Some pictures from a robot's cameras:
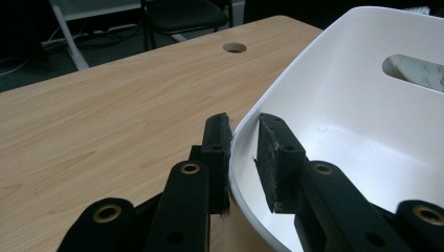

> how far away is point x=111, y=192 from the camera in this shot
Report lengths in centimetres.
22.8 cm
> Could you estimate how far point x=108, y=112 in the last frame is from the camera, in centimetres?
31.6 cm
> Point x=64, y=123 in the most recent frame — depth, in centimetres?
29.6 cm
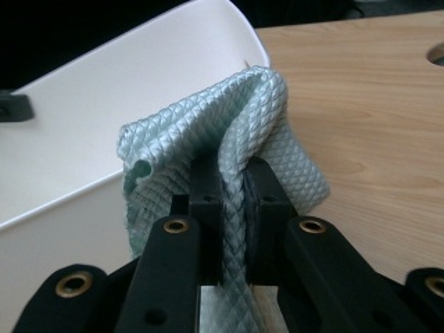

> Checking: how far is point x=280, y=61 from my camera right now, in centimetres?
41.8 cm
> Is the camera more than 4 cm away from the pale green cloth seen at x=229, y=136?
yes
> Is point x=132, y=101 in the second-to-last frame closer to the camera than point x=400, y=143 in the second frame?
no
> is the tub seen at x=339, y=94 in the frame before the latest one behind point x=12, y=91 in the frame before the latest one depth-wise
no
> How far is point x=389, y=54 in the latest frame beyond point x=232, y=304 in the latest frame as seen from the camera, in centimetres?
26.3 cm
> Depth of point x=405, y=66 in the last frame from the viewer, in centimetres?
32.0 cm
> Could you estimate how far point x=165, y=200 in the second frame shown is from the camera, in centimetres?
9.6 cm
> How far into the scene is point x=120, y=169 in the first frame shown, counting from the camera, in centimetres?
24.8 cm
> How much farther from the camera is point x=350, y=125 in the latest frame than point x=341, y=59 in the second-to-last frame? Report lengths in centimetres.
5.0 cm
